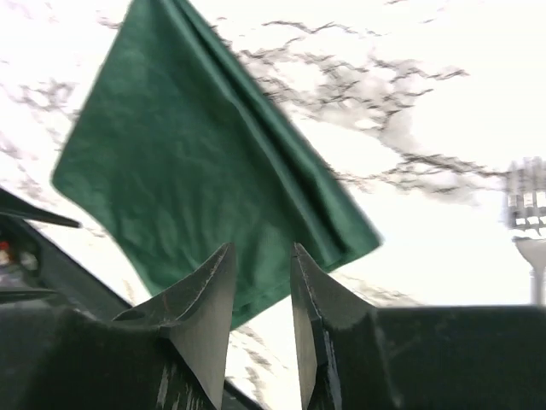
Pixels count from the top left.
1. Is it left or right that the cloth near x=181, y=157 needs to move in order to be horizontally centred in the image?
right
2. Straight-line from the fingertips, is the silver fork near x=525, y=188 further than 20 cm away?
no
